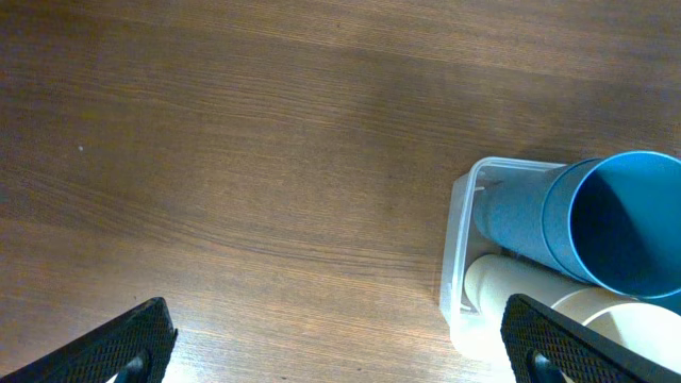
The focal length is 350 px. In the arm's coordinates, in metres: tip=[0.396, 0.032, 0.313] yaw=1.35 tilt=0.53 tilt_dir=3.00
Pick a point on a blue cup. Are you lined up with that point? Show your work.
Blue cup: at (585, 216)
Where the gripper would land: (351, 240)
Offset right in the picture ≈ 0.197 m
Offset up in the picture ≈ 0.030 m
Picture right, in the arm's axes = (cos(yaw), sin(yaw)) = (cos(1.35), sin(1.35)) = (0.219, 0.976)
Picture up, in the arm's axes = (-sin(yaw), cos(yaw)) = (-0.976, 0.219)
Move = offset right * picture right + offset up * picture up = 0.197 * (0.219, 0.976) + 0.030 * (-0.976, 0.219) = (0.014, 0.199) m
New position = tip + move = (0.396, 0.032) + (0.014, 0.199) = (0.410, 0.231) m
Distance to move = sqrt(0.014^2 + 0.199^2) = 0.199 m
Lined up (within 0.02 m)? 0.199 >= 0.02, so no
